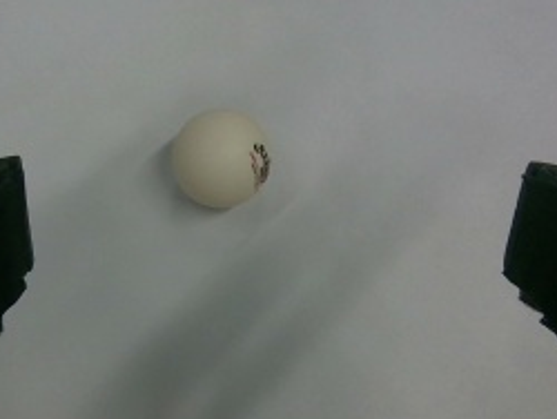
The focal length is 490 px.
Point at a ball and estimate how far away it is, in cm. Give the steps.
Position in the image: (223, 159)
Endpoints: (170, 160), (270, 160)
Span in the image = 270 - 170 = 100 px
Physical span ≈ 3.9 cm
Distance from the camera = focal length · physical span / span in the image = 490 · 3.9 / 100 = 19.1 cm
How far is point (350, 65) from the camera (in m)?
0.238
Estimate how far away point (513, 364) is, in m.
0.184
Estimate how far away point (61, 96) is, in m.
0.234
